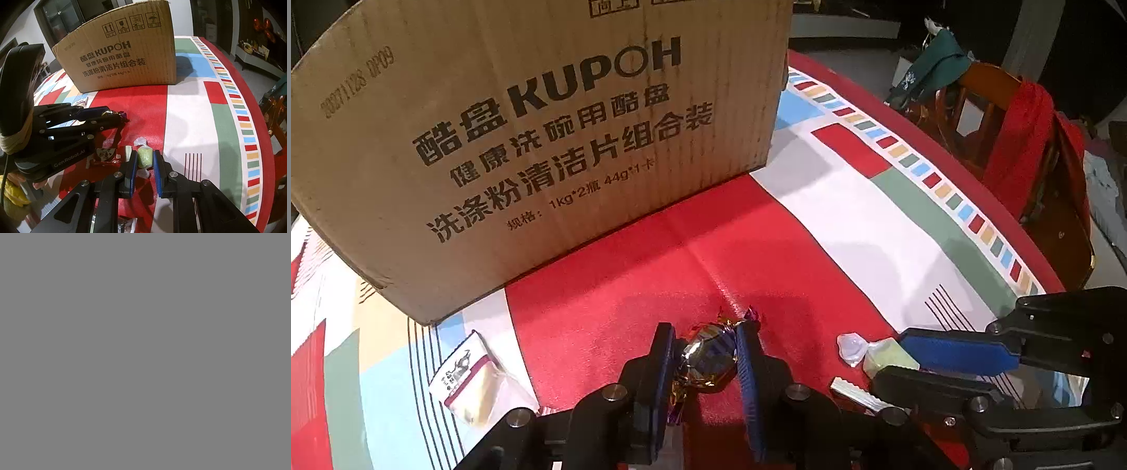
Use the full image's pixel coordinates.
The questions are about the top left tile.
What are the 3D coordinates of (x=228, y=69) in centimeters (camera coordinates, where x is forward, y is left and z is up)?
(19.1, -20.7, 13.3)

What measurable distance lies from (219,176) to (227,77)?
209mm

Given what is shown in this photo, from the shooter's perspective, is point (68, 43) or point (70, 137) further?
point (68, 43)

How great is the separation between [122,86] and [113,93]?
2.3 centimetres

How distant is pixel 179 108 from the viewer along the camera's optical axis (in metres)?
0.161

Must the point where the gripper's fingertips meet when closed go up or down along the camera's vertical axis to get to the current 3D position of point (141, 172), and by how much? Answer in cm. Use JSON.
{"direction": "down", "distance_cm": 2.0}

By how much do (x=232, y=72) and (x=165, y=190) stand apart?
28.7 cm

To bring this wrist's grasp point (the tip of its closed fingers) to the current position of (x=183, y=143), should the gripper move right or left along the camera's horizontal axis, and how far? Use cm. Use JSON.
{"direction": "right", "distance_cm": 4.7}

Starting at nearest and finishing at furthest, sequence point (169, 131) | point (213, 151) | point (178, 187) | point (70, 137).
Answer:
point (178, 187), point (70, 137), point (213, 151), point (169, 131)

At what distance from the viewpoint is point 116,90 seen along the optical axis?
0.719ft

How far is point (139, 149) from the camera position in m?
0.127

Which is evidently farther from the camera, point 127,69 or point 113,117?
point 127,69

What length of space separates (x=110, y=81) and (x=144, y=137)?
136mm

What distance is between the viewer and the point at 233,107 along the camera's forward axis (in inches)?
5.50

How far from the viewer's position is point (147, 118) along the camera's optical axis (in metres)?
0.163

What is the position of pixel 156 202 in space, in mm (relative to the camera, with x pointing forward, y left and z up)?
(99, -12, -86)

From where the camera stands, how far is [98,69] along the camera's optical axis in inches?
7.09

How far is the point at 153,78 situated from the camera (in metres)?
0.187

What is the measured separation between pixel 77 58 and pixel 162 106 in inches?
7.23

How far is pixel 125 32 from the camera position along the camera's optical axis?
11.4 centimetres

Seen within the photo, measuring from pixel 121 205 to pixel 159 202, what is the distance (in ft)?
0.151

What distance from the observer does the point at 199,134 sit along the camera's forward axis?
0.131 meters

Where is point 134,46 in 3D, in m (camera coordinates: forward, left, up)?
(0.135, 0.017, 0.115)

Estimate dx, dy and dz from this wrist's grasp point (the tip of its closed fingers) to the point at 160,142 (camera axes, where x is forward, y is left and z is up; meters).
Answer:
(0.010, -0.018, 0.013)

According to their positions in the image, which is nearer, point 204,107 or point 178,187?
point 178,187

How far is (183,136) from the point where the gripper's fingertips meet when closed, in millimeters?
53

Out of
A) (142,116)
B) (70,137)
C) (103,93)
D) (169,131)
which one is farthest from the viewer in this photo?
(103,93)
